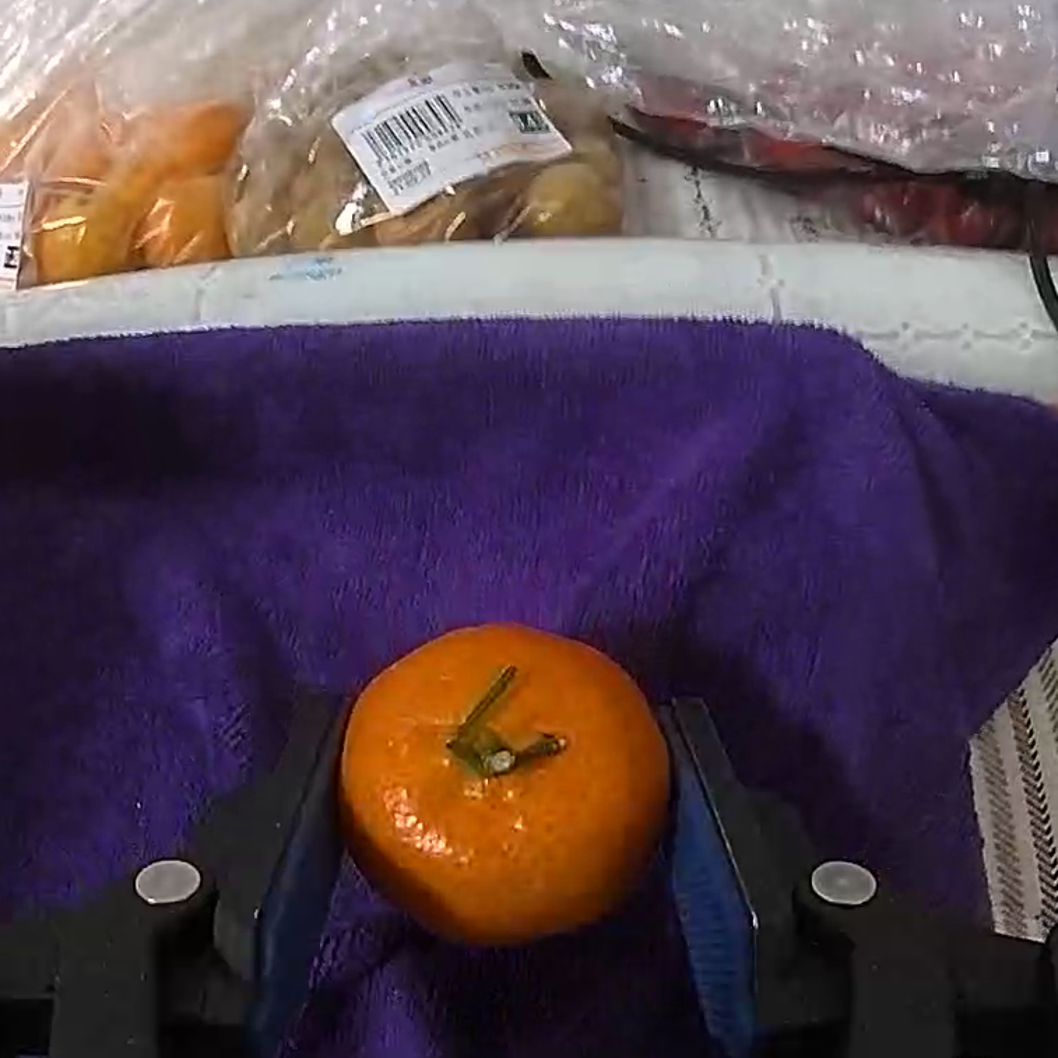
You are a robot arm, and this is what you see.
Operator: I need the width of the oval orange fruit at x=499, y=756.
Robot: Approximately 39mm.
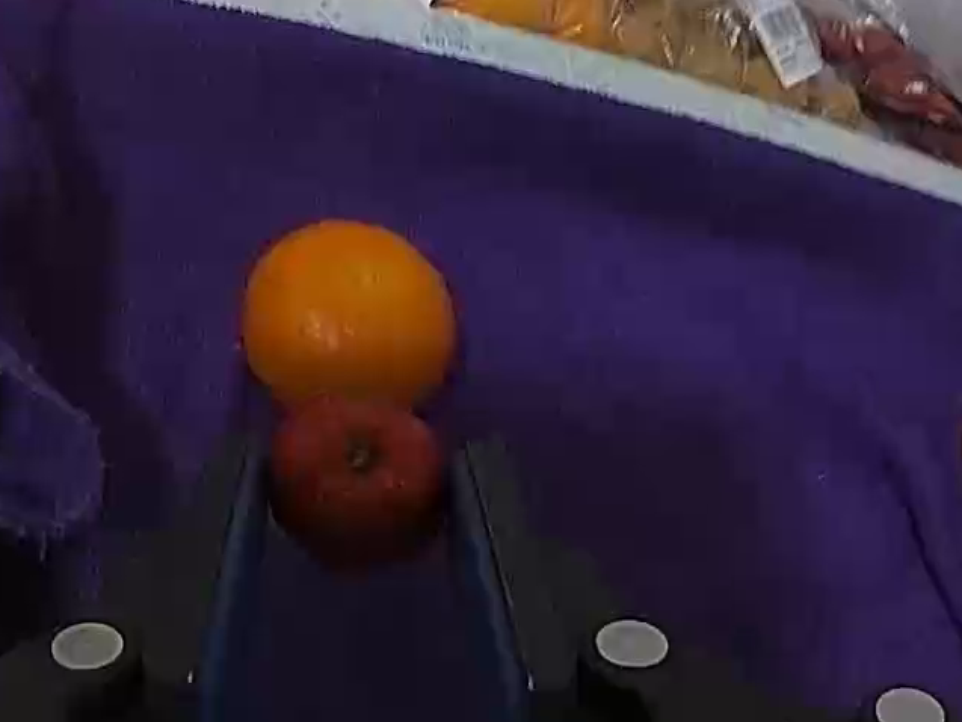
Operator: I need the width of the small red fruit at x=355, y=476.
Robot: Approximately 22mm.
